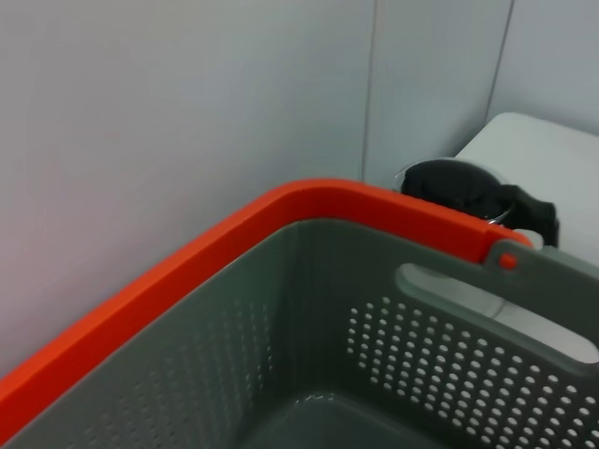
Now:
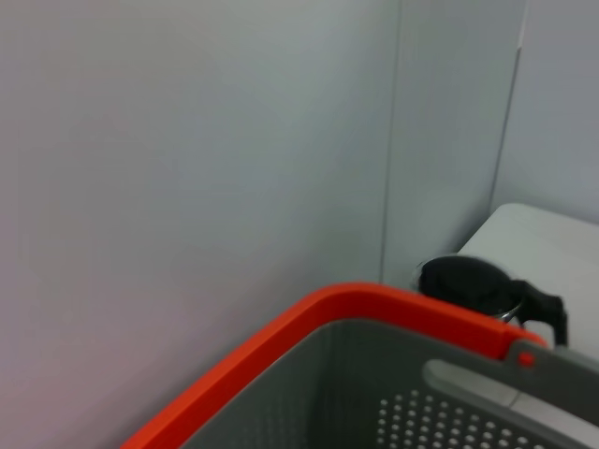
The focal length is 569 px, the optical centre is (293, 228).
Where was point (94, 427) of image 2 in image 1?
[17, 326]
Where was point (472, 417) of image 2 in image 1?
[446, 326]
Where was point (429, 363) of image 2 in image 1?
[402, 267]
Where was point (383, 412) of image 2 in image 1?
[353, 321]
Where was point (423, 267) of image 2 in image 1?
[407, 170]
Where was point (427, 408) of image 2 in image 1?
[399, 316]
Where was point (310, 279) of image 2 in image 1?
[279, 178]
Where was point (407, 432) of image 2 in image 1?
[378, 342]
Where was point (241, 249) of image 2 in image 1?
[191, 135]
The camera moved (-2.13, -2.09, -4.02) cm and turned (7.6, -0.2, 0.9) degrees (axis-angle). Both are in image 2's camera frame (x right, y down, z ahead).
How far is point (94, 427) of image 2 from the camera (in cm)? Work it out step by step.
In image 1: (17, 326)
Lens distortion: small
Corrected for the turn = (17, 326) rotated by (-7.6, 0.2, -0.9) degrees = (13, 410)
Shift in x = 13 - 94 = -81 px
Pixels from centre = 13 - 293 = -280 px
Depth = (focal length · move right - pixels from centre · move ahead) / shift = (569 · (-2.13) - (-280) · (-4.02)) / (-81) = (-1211.97 - 1125.6) / (-81) = -2337.57 / (-81) = 28.9 cm
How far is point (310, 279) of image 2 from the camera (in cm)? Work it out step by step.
In image 1: (279, 178)
Lens distortion: small
Corrected for the turn = (279, 178) rotated by (-7.6, 0.2, -0.9) degrees = (281, 254)
Shift in x = 281 - 310 = -29 px
Pixels from centre = 281 - 293 = -12 px
Depth = (focal length · move right - pixels from centre · move ahead) / shift = (569 · (-2.13) - (-12) · (-4.02)) / (-29) = (-1211.97 - 48.24) / (-29) = -1260.21 / (-29) = 43.5 cm
